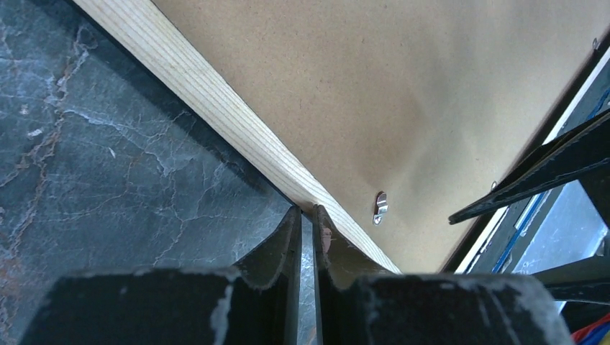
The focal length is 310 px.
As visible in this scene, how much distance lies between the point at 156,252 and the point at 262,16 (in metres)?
0.11

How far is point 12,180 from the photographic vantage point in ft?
0.32

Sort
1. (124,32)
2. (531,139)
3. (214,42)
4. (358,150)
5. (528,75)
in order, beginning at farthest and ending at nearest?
(531,139) → (528,75) → (358,150) → (214,42) → (124,32)

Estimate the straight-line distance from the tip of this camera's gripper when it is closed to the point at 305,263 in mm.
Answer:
48

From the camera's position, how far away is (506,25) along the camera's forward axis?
0.21m

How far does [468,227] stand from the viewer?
0.28 m

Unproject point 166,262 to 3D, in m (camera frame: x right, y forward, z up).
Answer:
(-0.063, 0.137, -0.039)

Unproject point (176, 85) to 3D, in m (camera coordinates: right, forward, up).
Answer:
(-0.044, 0.102, 0.029)

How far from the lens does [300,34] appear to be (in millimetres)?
128

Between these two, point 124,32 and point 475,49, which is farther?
point 475,49

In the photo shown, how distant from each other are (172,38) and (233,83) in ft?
0.09

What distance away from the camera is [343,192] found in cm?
17.1

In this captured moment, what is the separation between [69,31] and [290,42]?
7.4cm

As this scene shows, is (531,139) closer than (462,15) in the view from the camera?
No

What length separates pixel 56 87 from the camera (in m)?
0.10

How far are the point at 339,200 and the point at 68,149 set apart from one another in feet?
0.40

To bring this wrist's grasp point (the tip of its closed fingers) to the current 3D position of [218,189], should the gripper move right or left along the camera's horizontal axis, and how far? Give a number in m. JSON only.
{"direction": "left", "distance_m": 0.039}

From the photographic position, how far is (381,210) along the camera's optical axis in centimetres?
19.5

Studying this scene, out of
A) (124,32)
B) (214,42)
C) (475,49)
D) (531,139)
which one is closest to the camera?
(124,32)

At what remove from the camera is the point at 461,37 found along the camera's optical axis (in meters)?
0.19

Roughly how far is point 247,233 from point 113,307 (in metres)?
0.13

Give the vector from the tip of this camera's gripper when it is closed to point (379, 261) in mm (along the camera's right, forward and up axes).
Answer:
(46, 47, -37)

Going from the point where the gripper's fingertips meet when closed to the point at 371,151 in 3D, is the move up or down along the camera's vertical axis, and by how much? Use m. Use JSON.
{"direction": "up", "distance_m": 0.031}

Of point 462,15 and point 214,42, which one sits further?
point 462,15

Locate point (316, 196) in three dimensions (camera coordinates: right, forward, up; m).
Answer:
(0.003, 0.148, -0.011)

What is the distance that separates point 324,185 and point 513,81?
18.3cm

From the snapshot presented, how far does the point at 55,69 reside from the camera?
96mm
